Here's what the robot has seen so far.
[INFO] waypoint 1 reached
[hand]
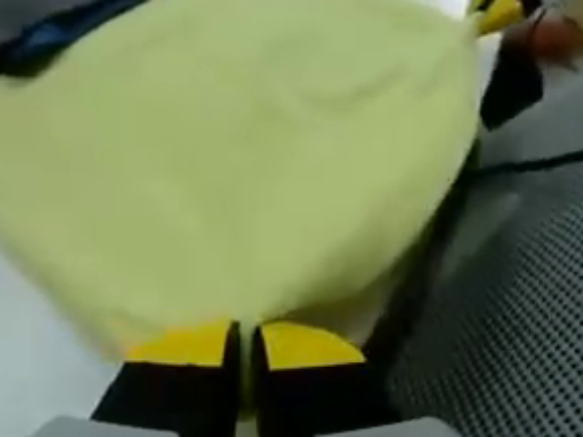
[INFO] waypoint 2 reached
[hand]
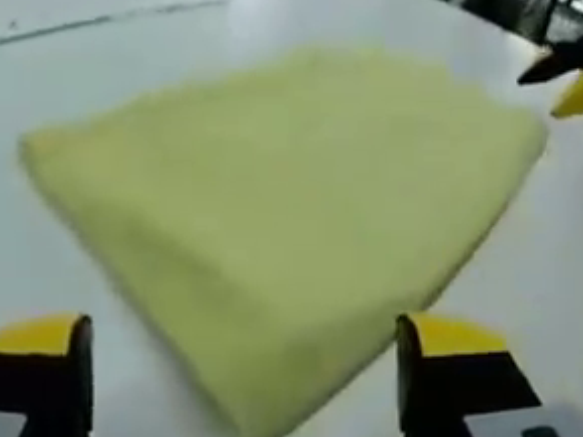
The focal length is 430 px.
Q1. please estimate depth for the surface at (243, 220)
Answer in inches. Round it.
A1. 8 inches

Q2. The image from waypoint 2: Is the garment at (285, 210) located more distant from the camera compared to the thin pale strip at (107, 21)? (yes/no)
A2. no

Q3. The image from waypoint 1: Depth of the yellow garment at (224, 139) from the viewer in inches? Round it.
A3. 8 inches

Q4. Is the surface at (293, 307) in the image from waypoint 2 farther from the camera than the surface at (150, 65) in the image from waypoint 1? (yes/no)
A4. no

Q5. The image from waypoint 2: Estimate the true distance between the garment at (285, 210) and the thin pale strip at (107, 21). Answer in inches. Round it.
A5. 12 inches

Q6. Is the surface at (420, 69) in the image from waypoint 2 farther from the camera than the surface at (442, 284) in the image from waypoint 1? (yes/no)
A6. yes

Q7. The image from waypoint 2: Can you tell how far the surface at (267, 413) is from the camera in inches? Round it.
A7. 6 inches

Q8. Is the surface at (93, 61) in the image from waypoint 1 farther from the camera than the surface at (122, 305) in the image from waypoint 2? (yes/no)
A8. yes

